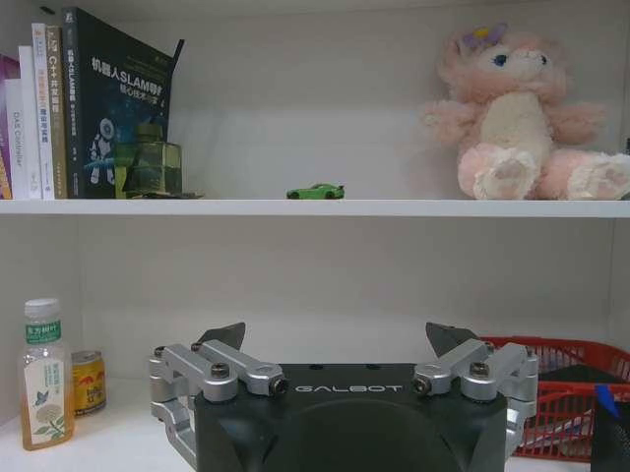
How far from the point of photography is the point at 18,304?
0.617m

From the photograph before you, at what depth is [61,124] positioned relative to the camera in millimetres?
530

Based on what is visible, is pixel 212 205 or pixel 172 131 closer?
pixel 212 205

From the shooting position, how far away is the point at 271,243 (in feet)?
2.307

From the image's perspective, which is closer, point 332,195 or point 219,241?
point 332,195

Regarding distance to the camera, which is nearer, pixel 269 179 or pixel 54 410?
pixel 54 410

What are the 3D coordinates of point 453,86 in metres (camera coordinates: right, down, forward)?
(0.206, -0.235, 0.582)

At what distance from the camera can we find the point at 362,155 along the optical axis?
670 mm

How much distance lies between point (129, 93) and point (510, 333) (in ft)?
2.457

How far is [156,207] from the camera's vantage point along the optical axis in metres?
0.467

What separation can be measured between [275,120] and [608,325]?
66.6 cm

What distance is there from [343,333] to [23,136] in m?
0.583

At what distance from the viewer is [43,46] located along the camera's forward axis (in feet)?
1.716

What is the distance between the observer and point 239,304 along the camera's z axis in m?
0.720

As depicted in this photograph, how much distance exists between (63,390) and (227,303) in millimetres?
280

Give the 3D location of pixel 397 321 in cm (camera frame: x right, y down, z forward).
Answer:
(14.3, 14.2, 69.0)

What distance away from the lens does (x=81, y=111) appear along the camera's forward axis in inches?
20.80
